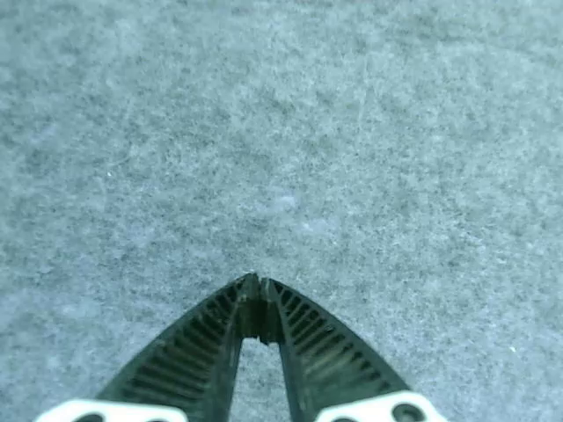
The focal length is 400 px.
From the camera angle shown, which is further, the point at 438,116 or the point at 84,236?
the point at 438,116

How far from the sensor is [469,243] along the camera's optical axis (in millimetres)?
152

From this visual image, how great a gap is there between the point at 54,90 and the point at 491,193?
0.167 meters

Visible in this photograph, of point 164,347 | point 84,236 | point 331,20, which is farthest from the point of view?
point 331,20

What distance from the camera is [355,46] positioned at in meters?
0.156

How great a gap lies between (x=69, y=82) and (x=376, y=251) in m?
0.126

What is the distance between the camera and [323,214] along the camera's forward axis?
146 millimetres

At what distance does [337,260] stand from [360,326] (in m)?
0.025

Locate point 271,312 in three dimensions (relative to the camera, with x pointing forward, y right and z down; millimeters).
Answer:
(110, -6, 28)

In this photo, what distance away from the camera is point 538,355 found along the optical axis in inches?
5.90

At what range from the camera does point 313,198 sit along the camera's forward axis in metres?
0.147

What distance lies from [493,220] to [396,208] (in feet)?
0.128

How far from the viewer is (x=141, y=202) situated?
13.9 cm

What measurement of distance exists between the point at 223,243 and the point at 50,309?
0.197 feet

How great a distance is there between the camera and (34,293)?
0.432 ft

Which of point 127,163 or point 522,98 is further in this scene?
point 522,98

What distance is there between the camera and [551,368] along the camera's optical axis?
0.150 meters

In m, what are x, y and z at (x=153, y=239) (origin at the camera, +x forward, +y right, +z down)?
(0.138, -0.048, 0.010)

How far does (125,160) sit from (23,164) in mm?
34

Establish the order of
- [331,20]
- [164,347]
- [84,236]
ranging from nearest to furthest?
1. [164,347]
2. [84,236]
3. [331,20]

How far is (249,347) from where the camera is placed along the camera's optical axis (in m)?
0.138

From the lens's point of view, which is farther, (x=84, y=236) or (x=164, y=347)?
(x=84, y=236)

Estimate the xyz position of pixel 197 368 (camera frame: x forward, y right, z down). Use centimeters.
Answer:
(8.7, -2.1, 3.4)
